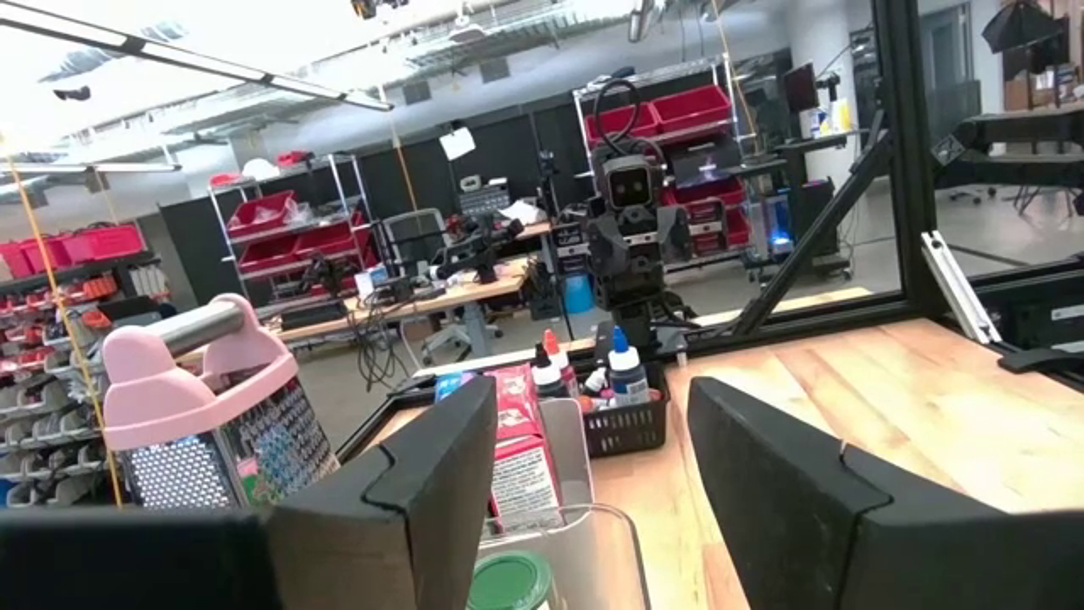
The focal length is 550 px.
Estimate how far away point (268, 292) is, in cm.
497.7
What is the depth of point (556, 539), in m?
0.308
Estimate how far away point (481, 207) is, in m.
4.472
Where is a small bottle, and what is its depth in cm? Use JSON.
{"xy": [627, 370], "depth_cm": 52.2}
